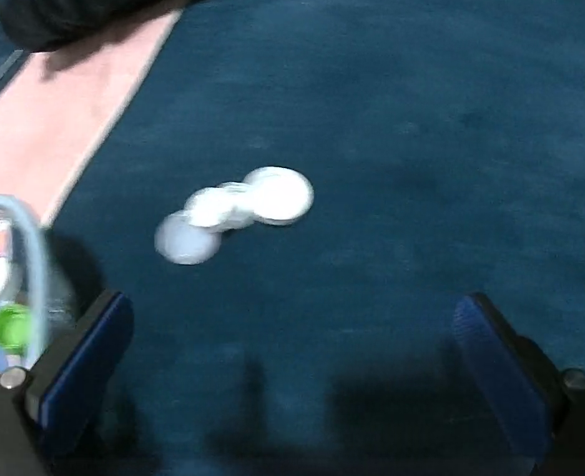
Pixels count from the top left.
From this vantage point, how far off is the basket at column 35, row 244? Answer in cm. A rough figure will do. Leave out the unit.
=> 21
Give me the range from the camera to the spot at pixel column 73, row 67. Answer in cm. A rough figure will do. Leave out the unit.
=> 51
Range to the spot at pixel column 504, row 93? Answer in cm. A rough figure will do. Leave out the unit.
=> 25
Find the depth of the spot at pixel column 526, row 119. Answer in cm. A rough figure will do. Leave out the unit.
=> 23
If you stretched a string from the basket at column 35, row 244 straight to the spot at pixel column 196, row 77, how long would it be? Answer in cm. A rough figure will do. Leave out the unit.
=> 26
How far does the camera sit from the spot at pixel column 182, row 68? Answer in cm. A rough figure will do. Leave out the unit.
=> 40
